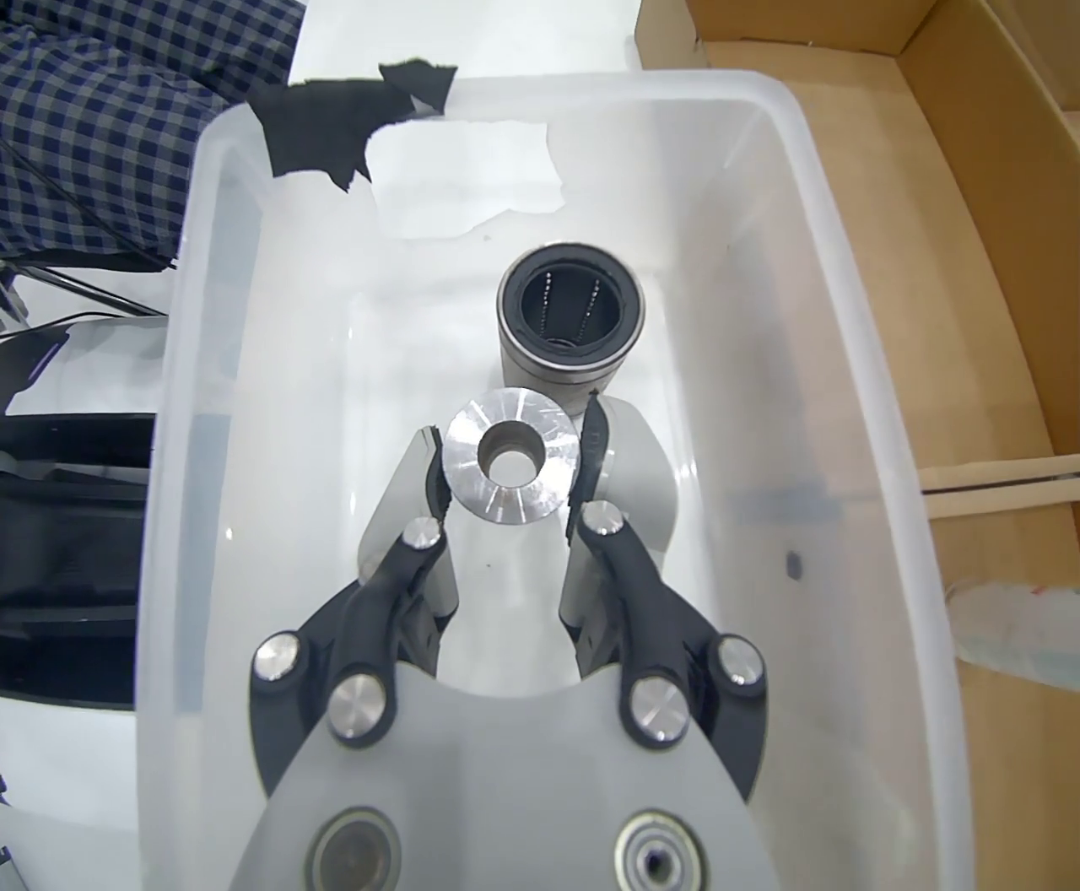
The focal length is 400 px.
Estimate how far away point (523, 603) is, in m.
0.18
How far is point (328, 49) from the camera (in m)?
0.26
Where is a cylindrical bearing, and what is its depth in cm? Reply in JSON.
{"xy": [571, 307], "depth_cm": 15.4}
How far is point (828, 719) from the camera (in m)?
0.12
